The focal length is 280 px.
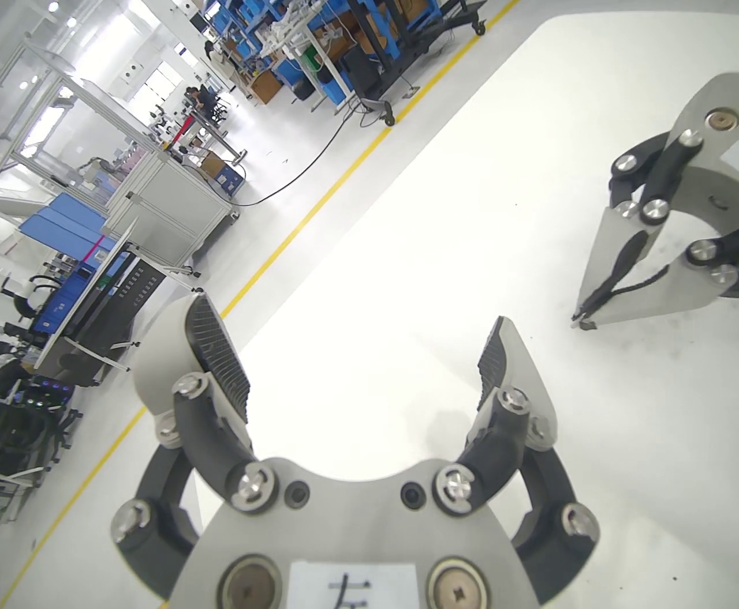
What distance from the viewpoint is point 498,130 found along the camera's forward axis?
389 millimetres

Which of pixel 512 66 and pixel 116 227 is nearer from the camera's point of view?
pixel 512 66

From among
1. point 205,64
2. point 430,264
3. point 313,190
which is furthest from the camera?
point 205,64

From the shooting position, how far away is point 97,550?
171.5 cm

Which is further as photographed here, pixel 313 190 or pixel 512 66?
pixel 313 190

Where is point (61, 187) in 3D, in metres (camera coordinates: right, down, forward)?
(-2.616, -1.030, 2.217)

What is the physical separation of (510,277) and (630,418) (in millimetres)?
155

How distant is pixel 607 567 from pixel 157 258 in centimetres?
351.5

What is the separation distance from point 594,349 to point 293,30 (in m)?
3.200

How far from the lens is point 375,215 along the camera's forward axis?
17.78 inches

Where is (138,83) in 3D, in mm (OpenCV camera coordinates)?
(-4391, -4402, 5054)

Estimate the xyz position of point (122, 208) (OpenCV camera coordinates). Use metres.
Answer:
(-2.209, -0.894, 2.457)

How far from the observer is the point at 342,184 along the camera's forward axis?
6.499 feet

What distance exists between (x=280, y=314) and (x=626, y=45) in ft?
2.125

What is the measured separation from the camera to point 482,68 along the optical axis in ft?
5.414

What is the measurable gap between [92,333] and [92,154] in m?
1.654

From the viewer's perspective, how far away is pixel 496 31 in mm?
1763

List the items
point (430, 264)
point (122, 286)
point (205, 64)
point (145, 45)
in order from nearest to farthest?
point (430, 264) → point (122, 286) → point (145, 45) → point (205, 64)

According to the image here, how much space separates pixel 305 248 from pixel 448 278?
1658 mm

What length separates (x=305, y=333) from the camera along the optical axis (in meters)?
0.418

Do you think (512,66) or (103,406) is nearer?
(512,66)

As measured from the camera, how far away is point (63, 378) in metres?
2.955

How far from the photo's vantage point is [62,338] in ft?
7.541
